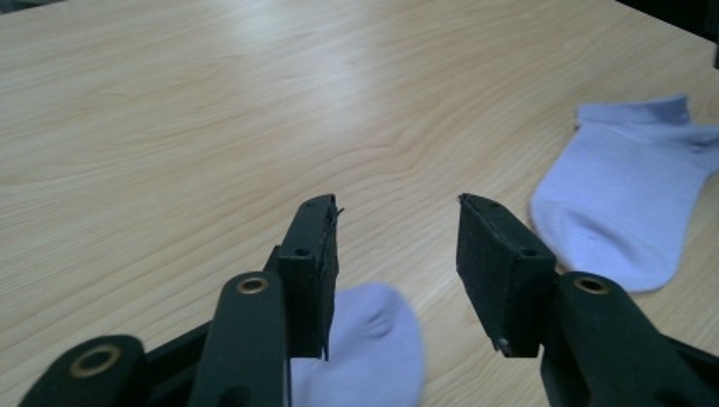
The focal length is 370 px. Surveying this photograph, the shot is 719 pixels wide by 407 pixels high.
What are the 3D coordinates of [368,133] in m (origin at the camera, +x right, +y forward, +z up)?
(0.006, 0.264, 0.051)

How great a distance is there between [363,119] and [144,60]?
0.200 m

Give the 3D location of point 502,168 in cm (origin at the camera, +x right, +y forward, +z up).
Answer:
(9.6, 24.7, 2.4)

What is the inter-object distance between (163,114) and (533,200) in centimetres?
26.5

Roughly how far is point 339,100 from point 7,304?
23.1 centimetres

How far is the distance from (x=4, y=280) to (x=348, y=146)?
206 millimetres

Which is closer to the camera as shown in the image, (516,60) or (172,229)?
(172,229)

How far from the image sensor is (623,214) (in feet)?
0.727

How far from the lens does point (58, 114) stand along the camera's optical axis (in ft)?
0.881

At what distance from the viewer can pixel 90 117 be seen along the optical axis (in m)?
0.268

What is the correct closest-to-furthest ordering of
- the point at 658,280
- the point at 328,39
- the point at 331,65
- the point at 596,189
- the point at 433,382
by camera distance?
the point at 433,382 < the point at 658,280 < the point at 596,189 < the point at 331,65 < the point at 328,39

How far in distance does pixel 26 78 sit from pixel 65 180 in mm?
132

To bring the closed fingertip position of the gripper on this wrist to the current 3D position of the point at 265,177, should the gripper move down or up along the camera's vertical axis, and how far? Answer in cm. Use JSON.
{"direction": "up", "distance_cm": 2.5}

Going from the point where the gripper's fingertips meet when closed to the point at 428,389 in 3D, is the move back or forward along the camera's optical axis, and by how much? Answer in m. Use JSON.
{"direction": "forward", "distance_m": 0.052}

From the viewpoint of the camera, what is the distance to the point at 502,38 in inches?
13.65

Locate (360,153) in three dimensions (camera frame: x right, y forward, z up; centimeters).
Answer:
(0.0, 25.2, 3.4)

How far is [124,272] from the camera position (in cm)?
19.6

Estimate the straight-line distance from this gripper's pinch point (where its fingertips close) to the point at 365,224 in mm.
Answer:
104

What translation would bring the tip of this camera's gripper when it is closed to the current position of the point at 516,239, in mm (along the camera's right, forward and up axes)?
(23, -36, 0)

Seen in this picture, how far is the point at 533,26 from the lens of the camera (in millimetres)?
361

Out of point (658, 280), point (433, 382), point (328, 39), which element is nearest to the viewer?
point (433, 382)

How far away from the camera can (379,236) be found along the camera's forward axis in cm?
21.3

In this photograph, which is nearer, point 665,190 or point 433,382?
point 433,382

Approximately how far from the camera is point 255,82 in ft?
0.974

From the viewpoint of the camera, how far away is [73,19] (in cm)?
35.1

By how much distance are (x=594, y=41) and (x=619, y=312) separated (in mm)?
379
